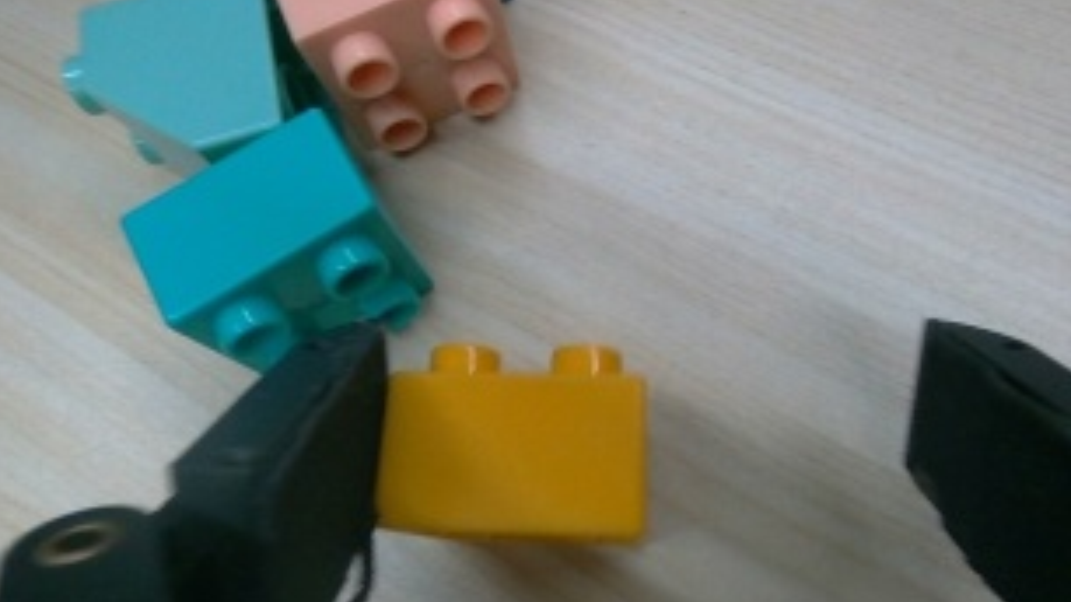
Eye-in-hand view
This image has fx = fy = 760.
Would you mind estimating how wide the yellow block seen at x=516, y=449 is?
A: 1.2 in
B: 0.7 in
Answer: B
Camera distance of the pink block seen at x=407, y=8?
A: 4.5 in
B: 3.1 in
Answer: A
Order the yellow block seen at x=516, y=449 and the lighter teal block seen at x=176, y=61 by distance to the camera: which is closest?
A: the yellow block
B: the lighter teal block
Answer: A
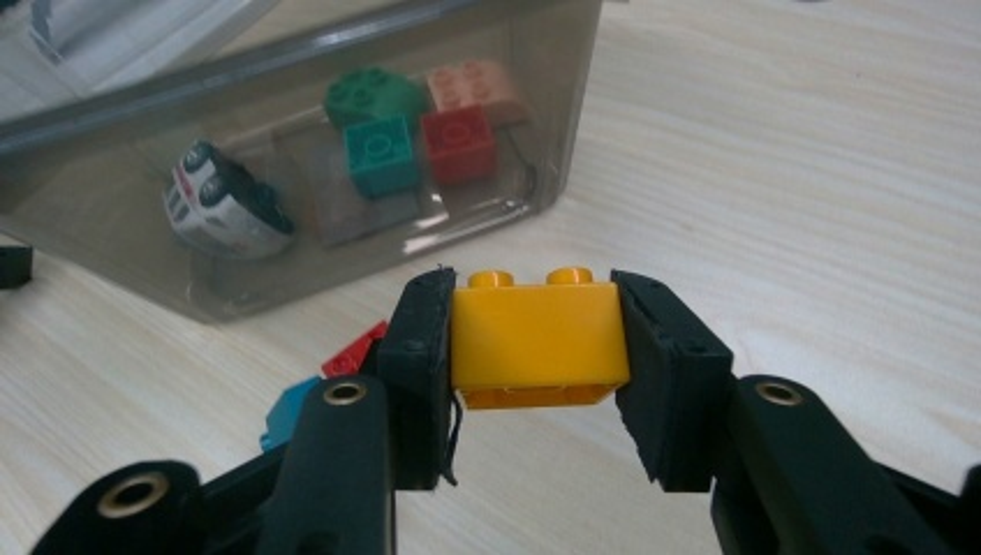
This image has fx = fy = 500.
Would you mind estimating how wide the red brick seen at x=459, y=142 is?
Answer: 1.0 in.
Camera distance of the orange brick seen at x=537, y=336?
A: 3.7 in
B: 1.1 in
C: 2.0 in
Answer: A
Order the teal brick seen at x=380, y=158 and the green brick seen at x=369, y=98 by distance to the camera: which is closest?
A: the green brick
B: the teal brick
Answer: A
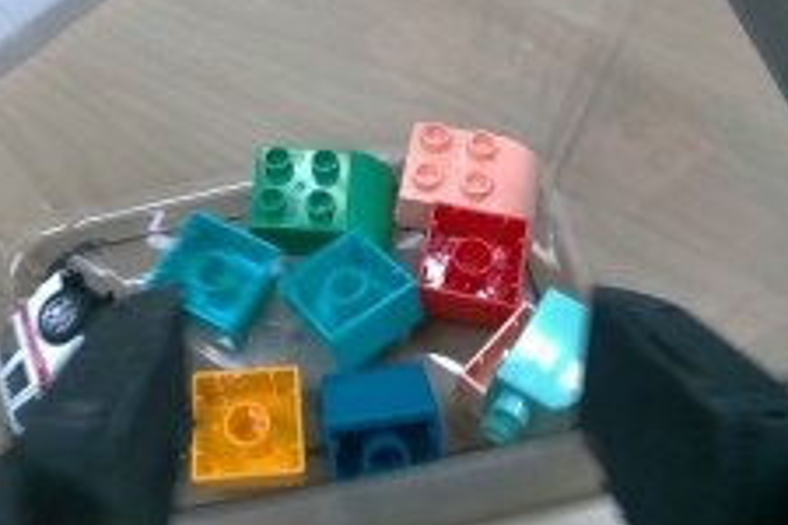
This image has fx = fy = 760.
Camera distance of the red block seen at x=478, y=260?
A: 1.3 in
B: 2.6 in
C: 9.7 in
D: 5.0 in
Answer: C
Order the salmon block seen at x=471, y=169 and the yellow block seen at x=250, y=428 by distance to the camera: which is closest?
A: the yellow block
B: the salmon block
Answer: A
